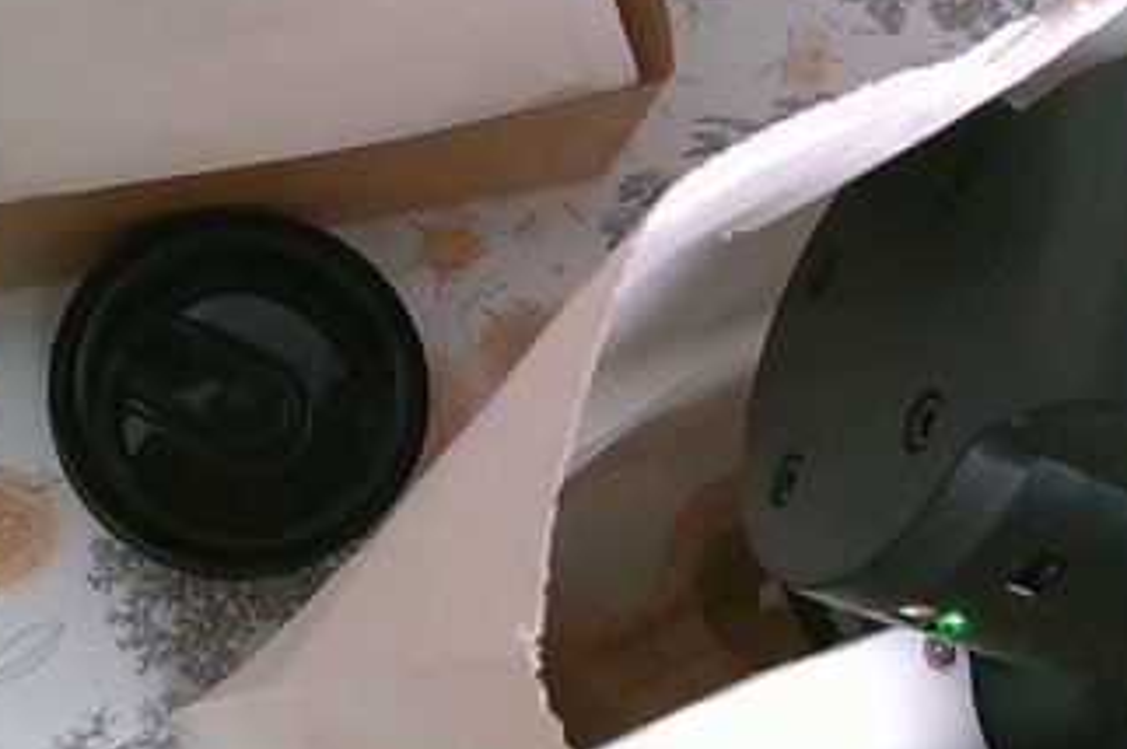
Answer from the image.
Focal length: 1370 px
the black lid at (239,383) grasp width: 3 in
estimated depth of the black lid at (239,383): 14 in
